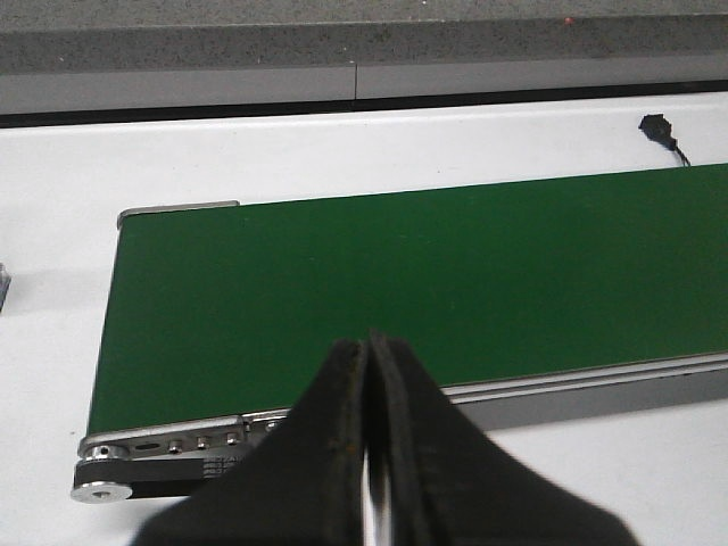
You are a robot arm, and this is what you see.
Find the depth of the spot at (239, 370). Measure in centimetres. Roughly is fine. roughly 31 cm
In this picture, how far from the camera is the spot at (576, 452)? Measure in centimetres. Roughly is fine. roughly 35 cm
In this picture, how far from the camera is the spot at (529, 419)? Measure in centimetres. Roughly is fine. roughly 36 cm
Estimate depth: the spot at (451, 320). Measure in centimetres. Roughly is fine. roughly 33 cm
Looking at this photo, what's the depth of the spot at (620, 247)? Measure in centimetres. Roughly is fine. roughly 37 cm
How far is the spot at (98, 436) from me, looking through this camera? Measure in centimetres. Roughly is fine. roughly 28 cm
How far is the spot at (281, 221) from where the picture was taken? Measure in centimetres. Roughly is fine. roughly 38 cm
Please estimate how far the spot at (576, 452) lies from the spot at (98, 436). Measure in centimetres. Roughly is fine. roughly 28 cm
